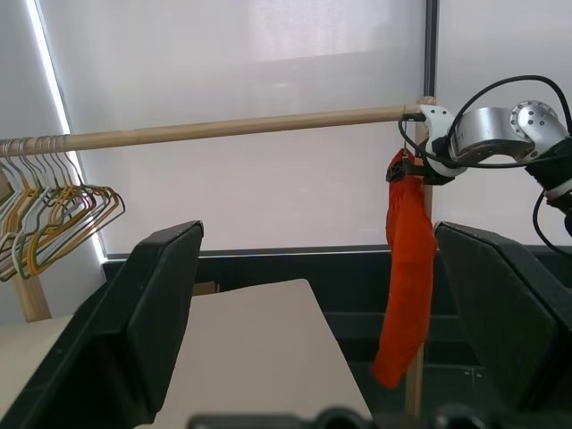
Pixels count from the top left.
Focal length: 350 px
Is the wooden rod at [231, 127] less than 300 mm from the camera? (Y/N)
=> N
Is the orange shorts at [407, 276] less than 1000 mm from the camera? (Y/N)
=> Y
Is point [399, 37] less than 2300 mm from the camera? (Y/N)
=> Y
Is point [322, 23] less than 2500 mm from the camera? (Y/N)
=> Y
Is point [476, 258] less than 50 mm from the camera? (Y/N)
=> N
